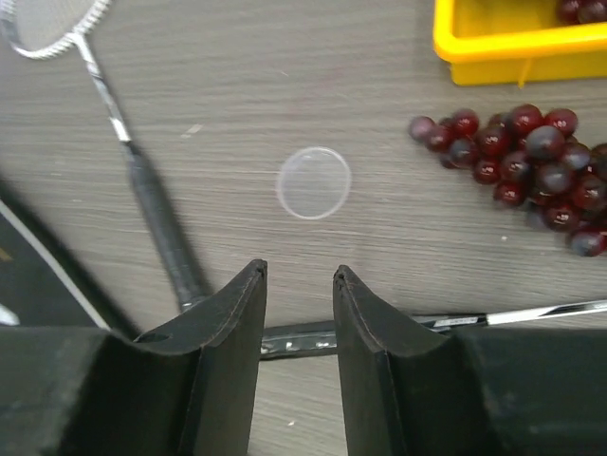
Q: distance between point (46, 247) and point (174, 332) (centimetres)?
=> 39.4 cm
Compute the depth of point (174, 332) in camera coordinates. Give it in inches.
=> 3.1 in
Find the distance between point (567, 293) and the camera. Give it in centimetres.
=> 24.6 cm
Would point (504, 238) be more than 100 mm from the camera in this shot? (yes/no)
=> Yes
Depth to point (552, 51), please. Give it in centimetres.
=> 23.9 cm
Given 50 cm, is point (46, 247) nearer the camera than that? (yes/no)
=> Yes
